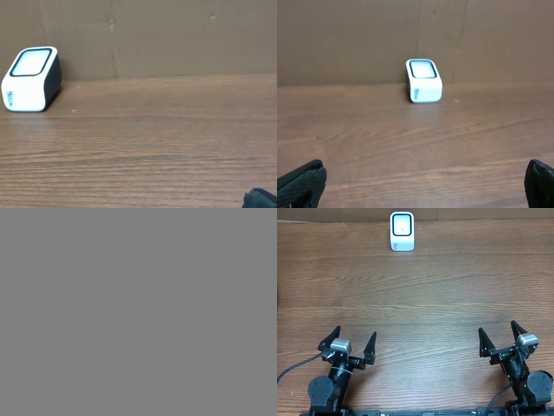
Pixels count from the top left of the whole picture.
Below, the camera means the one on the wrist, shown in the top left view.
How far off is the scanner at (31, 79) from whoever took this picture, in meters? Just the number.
0.535
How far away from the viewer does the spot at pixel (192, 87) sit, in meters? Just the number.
0.576
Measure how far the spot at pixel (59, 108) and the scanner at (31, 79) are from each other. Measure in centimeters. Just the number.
7.4
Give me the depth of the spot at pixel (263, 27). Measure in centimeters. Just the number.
56.2
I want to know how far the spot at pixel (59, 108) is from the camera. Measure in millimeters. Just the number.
554
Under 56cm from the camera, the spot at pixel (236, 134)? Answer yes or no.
Yes.
